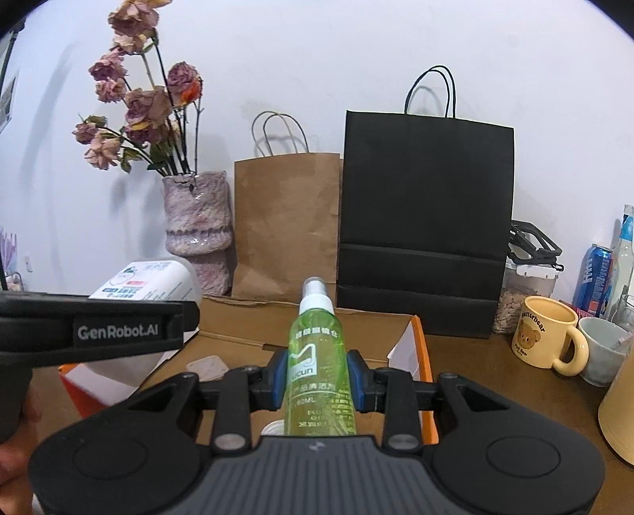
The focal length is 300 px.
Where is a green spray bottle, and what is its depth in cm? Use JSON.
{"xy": [320, 408], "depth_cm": 10.6}
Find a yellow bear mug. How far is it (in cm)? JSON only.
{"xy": [547, 328], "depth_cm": 31.1}
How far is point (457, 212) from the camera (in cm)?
37.6
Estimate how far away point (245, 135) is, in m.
0.523
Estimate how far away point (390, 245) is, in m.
0.419
